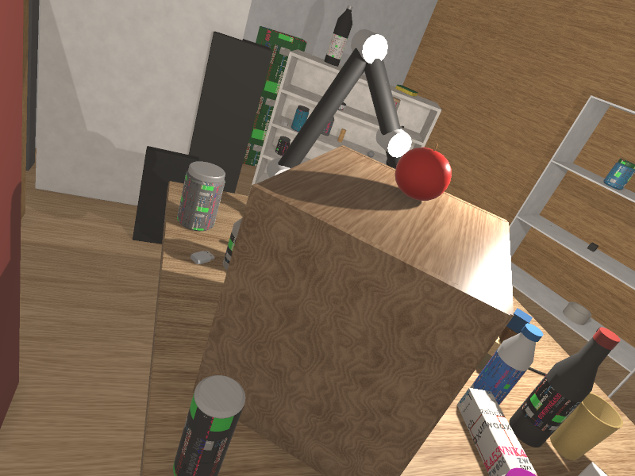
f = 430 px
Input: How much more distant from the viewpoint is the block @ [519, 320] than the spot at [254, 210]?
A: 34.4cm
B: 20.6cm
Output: A
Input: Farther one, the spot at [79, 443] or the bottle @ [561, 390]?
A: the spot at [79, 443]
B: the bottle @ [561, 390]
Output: A
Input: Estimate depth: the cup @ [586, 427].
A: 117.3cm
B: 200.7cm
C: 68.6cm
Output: C
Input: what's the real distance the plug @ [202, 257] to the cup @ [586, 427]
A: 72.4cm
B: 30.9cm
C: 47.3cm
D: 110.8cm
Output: A
